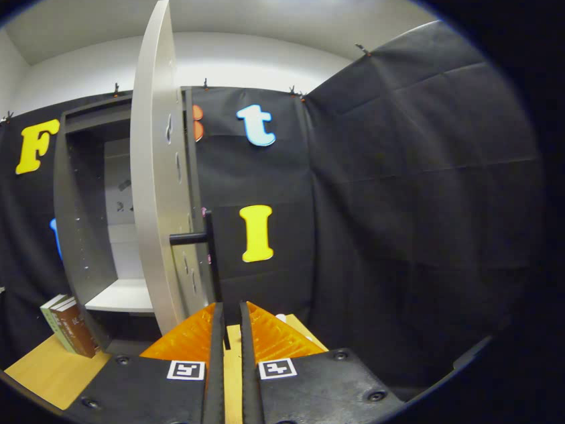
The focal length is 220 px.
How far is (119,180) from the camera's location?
627 millimetres

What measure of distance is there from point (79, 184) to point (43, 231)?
37.6 centimetres

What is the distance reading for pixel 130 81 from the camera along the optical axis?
2.381 feet

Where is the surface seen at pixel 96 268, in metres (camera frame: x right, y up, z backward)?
(-0.552, -0.209, -0.473)

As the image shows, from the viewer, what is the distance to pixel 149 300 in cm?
48.6

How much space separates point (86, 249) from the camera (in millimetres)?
437

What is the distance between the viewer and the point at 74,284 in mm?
335

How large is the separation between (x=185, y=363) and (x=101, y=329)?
669mm

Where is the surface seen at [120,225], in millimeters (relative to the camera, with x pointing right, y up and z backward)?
(-570, -60, -626)

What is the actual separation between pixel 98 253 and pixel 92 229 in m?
0.099

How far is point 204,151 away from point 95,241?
0.548 meters

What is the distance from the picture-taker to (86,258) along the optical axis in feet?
1.393

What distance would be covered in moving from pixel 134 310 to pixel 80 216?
347 mm

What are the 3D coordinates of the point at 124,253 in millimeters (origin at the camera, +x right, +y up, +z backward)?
(-559, -178, -629)

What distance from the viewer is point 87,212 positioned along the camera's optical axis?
46.5cm

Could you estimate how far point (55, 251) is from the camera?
0.481 meters

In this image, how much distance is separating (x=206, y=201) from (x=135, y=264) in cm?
38.7

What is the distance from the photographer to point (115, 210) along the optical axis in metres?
0.620
